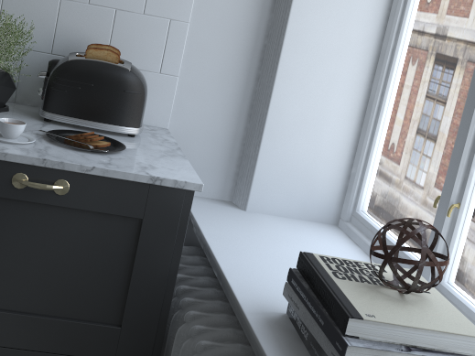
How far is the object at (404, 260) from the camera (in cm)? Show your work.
Opposite edges: (369, 254), (448, 254)
Actual span ≈ 15.5 cm
Apparent span = 448 - 369 = 79 px
Focal length ≈ 810 px
Distance from the camera = focal length · actual span / apparent span = 810 · 15.5 / 79 = 158.9 cm
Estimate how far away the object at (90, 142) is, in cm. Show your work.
Opposite edges: (45, 132), (124, 149)
Actual span ≈ 20.8 cm
Apparent span = √((124 - 45)² + (149 - 132)²) = 81 px
Distance from the camera = focal length · actual span / apparent span = 810 · 20.8 / 81 = 208.0 cm
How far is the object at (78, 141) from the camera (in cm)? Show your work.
Opposite edges: (53, 137), (110, 142)
Actual span ≈ 14.4 cm
Apparent span = √((110 - 53)² + (142 - 137)²) = 57 px
Distance from the camera = focal length · actual span / apparent span = 810 · 14.4 / 57 = 204.6 cm
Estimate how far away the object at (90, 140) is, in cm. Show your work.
Opposite edges: (63, 135), (110, 145)
Actual span ≈ 12.4 cm
Apparent span = √((110 - 63)² + (145 - 135)²) = 48 px
Distance from the camera = focal length · actual span / apparent span = 810 · 12.4 / 48 = 209.2 cm
